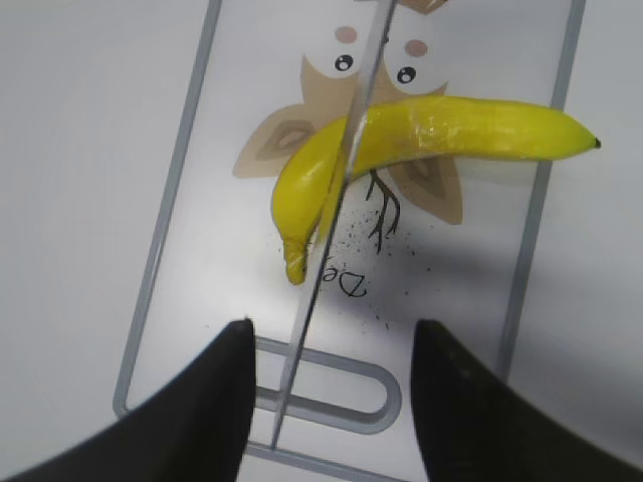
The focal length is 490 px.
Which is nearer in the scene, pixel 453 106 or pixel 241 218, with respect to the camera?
pixel 453 106

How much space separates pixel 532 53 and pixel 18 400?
0.376 metres

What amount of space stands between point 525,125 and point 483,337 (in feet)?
0.404

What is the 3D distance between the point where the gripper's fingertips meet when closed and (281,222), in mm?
156

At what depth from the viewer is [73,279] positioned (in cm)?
30.8

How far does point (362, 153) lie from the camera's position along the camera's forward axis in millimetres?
263

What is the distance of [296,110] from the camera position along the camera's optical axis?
294 mm

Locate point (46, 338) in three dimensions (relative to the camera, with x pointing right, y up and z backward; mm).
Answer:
(-173, -70, -310)

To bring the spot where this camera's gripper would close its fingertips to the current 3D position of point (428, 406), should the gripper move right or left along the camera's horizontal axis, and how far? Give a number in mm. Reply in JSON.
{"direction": "right", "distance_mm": 23}

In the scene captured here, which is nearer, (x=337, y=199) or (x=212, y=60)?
(x=337, y=199)

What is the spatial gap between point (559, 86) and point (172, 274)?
0.832 ft

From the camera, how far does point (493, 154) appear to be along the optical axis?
26.4 centimetres

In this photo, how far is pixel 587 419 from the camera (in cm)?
29.1

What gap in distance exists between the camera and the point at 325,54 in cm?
29.2

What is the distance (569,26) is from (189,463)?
30.3 cm

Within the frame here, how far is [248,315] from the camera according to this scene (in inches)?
11.78

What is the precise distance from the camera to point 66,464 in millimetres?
65

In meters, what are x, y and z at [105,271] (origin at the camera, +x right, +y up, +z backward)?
(-0.135, -0.028, -0.307)

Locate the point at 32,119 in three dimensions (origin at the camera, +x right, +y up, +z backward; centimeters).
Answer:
(-18.0, 6.6, -30.8)

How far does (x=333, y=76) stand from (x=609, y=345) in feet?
0.742

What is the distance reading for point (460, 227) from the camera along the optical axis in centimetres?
29.0

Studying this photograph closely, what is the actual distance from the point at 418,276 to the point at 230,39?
0.591 ft

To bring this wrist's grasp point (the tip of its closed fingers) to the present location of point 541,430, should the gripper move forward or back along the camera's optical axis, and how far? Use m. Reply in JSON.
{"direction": "back", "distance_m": 0.046}

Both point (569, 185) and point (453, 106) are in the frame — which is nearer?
point (453, 106)

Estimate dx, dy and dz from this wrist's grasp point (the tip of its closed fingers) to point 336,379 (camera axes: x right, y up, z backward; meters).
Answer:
(0.005, -0.060, -0.178)
